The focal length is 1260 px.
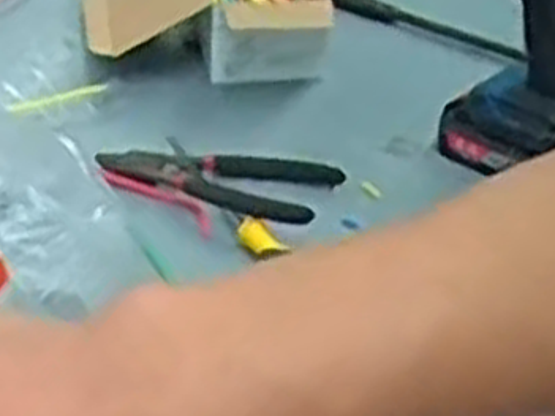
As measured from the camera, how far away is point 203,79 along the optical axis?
920mm

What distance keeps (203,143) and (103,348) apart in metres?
0.54

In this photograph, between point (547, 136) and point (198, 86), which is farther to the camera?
point (198, 86)

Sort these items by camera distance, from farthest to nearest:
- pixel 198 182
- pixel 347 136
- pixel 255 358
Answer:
pixel 347 136, pixel 198 182, pixel 255 358

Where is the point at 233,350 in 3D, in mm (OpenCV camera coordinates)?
(-11, 36, 322)

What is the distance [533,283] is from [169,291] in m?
0.09

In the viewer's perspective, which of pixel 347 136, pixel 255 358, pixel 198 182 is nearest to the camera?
pixel 255 358

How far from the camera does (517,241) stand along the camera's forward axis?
12.89 inches

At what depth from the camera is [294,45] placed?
0.89m

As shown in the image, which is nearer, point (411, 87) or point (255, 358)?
point (255, 358)

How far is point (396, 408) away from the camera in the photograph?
33.2cm

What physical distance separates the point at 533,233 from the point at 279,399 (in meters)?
0.08

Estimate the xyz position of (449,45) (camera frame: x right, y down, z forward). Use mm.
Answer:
(133, -126, 979)

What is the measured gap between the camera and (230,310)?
326 mm

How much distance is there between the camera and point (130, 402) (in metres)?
0.32

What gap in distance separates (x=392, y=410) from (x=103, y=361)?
0.08 m

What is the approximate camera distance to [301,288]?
330 millimetres

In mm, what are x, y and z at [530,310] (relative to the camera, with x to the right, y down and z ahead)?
(63, 26, 325)

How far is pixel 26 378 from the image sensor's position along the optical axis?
329 mm

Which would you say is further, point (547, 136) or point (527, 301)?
point (547, 136)

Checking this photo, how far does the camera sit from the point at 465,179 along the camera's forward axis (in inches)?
33.27

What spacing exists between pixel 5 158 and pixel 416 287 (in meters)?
0.42

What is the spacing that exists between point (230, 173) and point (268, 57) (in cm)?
11.5
